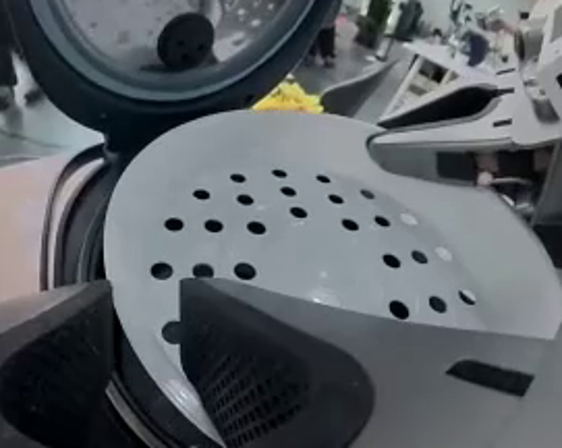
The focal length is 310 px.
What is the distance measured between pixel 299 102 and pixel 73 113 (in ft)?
1.28

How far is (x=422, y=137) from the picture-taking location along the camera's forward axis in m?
0.20

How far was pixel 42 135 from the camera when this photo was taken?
133.2 cm

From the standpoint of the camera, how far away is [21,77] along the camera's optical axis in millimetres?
1542

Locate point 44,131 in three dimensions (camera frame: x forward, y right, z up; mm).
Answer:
(1355, -1284, 465)

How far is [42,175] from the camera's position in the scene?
37.5 cm

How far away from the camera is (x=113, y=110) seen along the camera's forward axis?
179 mm

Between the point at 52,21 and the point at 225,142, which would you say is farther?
the point at 225,142

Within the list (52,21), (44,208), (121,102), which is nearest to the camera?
(52,21)

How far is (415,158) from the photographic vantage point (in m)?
0.20

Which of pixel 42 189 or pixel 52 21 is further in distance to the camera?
pixel 42 189

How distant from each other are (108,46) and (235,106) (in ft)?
0.42

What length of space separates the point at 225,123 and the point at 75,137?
1.68 metres

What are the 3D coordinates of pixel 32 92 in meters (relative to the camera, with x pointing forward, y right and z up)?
(1.499, -1.604, 0.823)

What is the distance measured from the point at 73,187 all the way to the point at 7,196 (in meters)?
0.26

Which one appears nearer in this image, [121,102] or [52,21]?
[52,21]

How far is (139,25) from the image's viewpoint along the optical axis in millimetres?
156

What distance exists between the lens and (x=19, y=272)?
282 mm

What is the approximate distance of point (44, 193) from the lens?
358 millimetres

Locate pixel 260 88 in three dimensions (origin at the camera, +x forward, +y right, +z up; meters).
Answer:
(0.266, -0.013, 0.117)

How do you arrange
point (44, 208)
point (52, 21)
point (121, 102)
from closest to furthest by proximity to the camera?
1. point (52, 21)
2. point (121, 102)
3. point (44, 208)

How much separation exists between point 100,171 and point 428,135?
0.22 metres

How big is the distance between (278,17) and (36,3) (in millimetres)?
192
